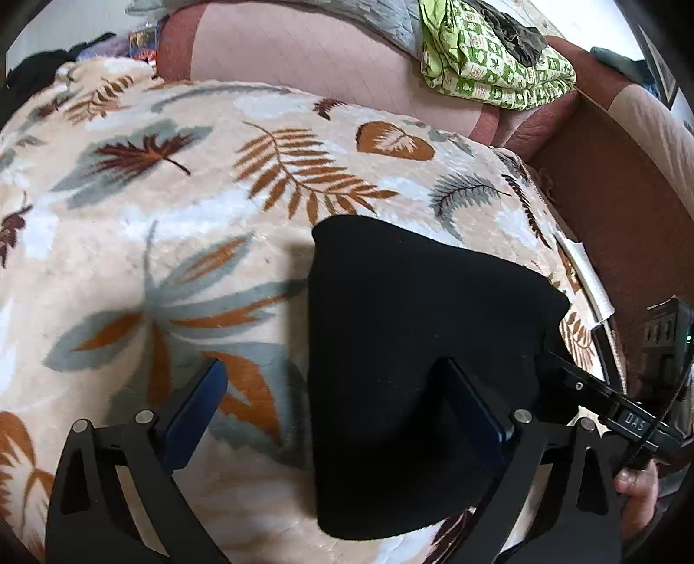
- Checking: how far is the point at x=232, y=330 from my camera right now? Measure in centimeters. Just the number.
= 13.6
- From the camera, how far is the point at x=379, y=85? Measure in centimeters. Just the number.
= 41.0
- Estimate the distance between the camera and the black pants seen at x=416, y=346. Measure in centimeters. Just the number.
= 12.3
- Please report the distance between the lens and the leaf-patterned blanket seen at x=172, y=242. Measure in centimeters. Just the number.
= 15.0
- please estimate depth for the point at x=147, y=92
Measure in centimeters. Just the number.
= 26.1
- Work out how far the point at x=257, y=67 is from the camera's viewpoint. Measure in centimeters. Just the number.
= 35.1
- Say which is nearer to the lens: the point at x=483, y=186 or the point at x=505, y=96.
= point at x=483, y=186
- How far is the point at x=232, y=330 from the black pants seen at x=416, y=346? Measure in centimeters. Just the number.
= 9.6
